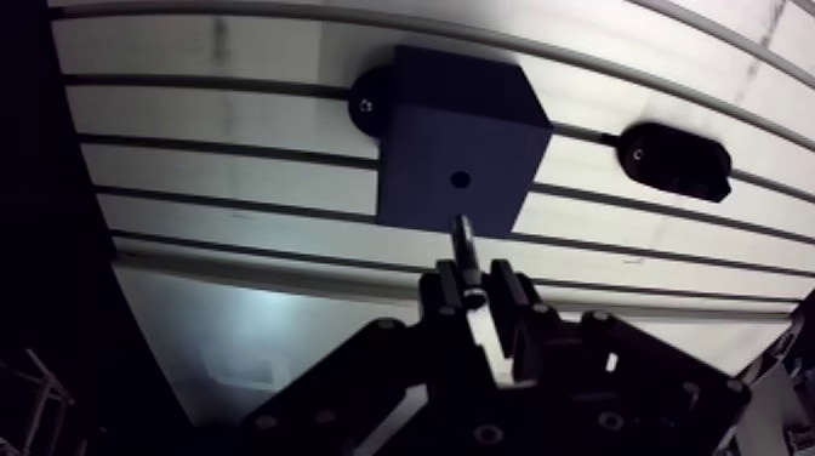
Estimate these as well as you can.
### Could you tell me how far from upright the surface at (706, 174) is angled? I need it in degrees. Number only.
11

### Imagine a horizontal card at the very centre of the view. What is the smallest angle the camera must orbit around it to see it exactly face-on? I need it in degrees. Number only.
44

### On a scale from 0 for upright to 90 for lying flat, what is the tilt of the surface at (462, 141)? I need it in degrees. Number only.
90

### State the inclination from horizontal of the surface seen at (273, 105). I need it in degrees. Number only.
0

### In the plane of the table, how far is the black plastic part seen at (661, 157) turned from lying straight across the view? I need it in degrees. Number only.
2

